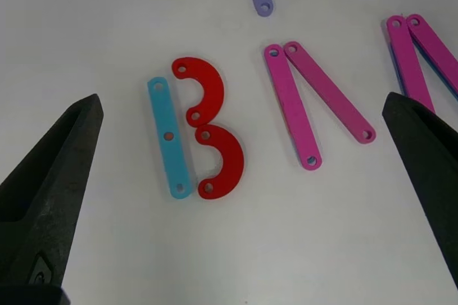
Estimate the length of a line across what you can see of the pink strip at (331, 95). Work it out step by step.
Physical size: about 12.9 cm
Edge pixels: (287, 43), (371, 141)
Size in the image = sqrt((371 - 287)^2 + (141 - 43)^2) = 129 px
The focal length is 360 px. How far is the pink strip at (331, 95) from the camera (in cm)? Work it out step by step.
Distance from the camera = focal length * physical size / size in the image = 360 * 12.9 / 129 = 36.0 cm
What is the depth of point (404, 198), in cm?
34.5
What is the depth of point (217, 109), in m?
0.355
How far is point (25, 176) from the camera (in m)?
0.085
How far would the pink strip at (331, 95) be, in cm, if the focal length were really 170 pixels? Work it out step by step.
Distance from the camera = focal length * physical size / size in the image = 170 * 12.9 / 129 = 17.0 cm
